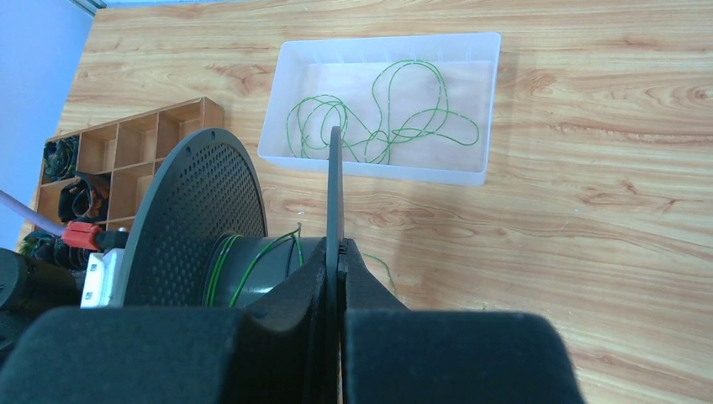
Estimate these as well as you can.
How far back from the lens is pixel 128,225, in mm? around 571 millimetres
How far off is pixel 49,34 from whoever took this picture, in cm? around 71.7 centimetres
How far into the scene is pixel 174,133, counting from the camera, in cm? around 59.2 centimetres
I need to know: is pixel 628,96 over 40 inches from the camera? no
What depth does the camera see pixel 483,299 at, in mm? around 411 millimetres
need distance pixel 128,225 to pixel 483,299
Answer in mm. around 536 millimetres
